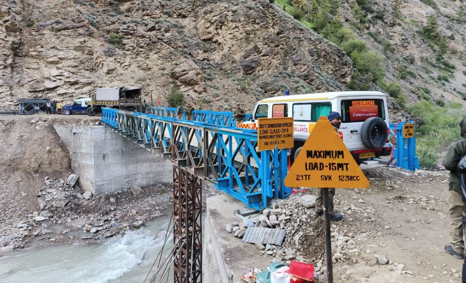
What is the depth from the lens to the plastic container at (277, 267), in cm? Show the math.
Edge pixels: (267, 267), (288, 267)
Real size across the view: about 26.7 cm
Size in pixels = 288 - 267 = 21 px
Focal length: about 280 px
Depth = focal length * real size / size in pixels = 280 * 26.7 / 21 = 356.0 cm
